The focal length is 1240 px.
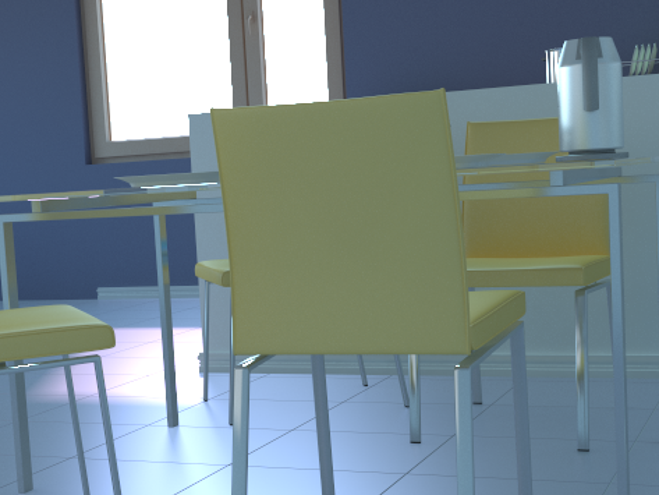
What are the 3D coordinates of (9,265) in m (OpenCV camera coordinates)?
(-0.63, 0.03, 2.38)

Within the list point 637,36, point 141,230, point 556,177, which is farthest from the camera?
point 141,230

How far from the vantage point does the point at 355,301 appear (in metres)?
1.77

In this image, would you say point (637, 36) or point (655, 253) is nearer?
point (655, 253)

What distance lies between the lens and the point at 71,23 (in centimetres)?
643

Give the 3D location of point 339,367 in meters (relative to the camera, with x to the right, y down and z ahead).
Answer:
(0.03, 0.36, 3.66)

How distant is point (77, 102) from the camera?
6.45 meters

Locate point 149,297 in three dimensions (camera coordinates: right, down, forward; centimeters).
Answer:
(-94, 26, 638)

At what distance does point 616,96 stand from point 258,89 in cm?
395

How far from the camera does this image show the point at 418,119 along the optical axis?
169 cm

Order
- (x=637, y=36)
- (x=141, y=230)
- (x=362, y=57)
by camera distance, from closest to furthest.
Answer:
(x=637, y=36) → (x=362, y=57) → (x=141, y=230)

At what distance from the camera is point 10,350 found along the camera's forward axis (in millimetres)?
1892

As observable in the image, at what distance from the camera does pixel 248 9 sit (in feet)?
20.1

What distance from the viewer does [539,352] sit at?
3.46m

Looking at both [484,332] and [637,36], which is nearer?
[484,332]

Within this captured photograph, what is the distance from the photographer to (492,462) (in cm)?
249

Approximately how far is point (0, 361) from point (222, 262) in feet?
4.43

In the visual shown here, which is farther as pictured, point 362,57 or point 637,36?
point 362,57

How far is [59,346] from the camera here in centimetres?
192

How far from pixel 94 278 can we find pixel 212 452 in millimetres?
3949

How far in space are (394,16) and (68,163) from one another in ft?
6.30

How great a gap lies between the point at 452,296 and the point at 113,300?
15.8ft

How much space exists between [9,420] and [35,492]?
2.71ft
